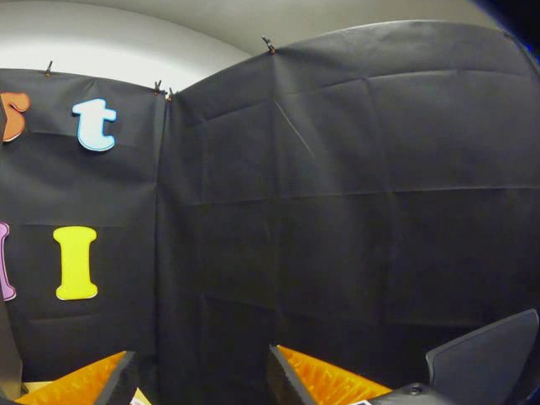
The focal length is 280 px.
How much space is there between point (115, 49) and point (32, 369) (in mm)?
1677

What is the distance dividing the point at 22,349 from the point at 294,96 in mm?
1316

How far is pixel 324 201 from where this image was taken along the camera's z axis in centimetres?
69.5

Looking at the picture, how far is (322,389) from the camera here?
89 millimetres

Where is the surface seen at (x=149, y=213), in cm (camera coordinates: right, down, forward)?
(-49.1, 4.7, 102.1)

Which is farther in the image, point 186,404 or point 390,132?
point 186,404

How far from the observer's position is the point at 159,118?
1.14m

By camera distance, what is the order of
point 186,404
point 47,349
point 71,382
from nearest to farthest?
point 71,382
point 47,349
point 186,404

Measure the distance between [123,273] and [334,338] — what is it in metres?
0.80

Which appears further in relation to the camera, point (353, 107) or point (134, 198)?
point (134, 198)

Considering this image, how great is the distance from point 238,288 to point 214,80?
90.0 cm

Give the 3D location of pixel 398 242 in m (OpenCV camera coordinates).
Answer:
(0.310, 0.094, 0.583)

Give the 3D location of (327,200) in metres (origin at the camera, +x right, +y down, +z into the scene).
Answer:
(0.149, -0.008, 0.692)

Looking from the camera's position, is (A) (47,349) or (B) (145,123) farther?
(B) (145,123)

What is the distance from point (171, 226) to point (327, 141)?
0.69 metres

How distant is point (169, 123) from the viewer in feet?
3.70

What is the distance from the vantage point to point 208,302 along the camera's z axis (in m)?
0.85

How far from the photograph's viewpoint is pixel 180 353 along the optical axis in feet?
2.89

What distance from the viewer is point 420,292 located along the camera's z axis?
531mm

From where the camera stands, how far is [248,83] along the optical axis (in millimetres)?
887

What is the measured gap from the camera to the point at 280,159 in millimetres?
783

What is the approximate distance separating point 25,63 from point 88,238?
3.017ft

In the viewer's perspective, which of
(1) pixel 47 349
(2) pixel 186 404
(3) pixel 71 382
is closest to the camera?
(3) pixel 71 382
